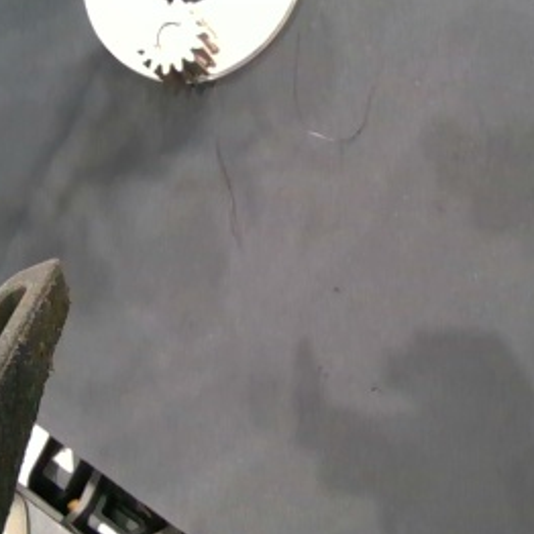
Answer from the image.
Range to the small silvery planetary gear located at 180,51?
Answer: 373 mm
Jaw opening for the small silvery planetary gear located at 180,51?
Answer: 40 mm
